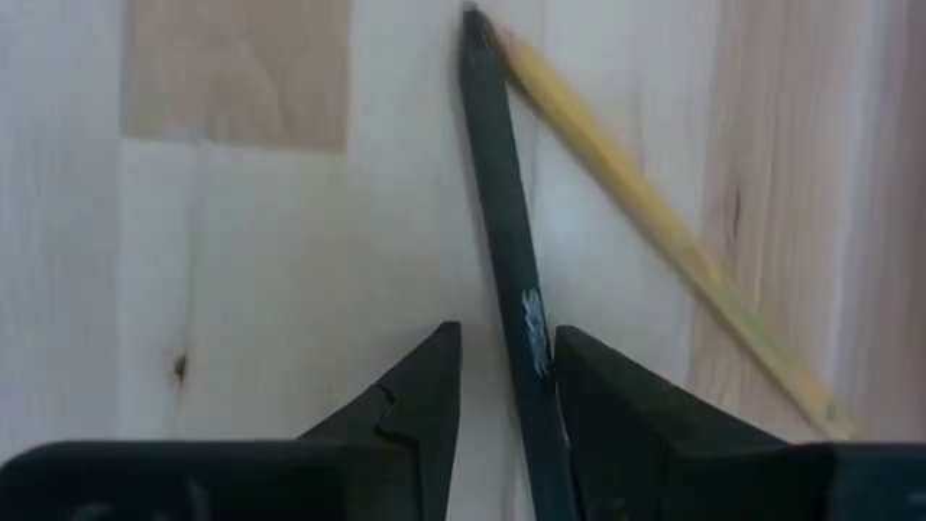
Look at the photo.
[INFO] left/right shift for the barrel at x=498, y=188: Left 0.3 centimeters.
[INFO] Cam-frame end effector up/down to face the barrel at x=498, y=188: Up.
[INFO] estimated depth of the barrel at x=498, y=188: 9.7 centimeters.
